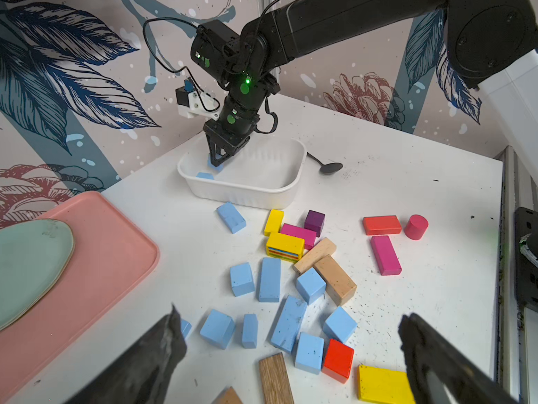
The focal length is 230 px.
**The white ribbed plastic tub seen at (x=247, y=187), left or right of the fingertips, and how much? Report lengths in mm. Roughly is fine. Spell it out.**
Left: seventy-three millimetres.

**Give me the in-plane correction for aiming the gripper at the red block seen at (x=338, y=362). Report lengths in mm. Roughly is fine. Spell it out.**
Right: fifty-five millimetres, down: one hundred ninety-five millimetres.

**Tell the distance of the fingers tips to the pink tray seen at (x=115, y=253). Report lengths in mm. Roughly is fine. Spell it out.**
Four hundred twenty-two millimetres.

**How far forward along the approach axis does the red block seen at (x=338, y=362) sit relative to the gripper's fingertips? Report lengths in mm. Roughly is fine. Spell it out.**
Ninety-two millimetres.

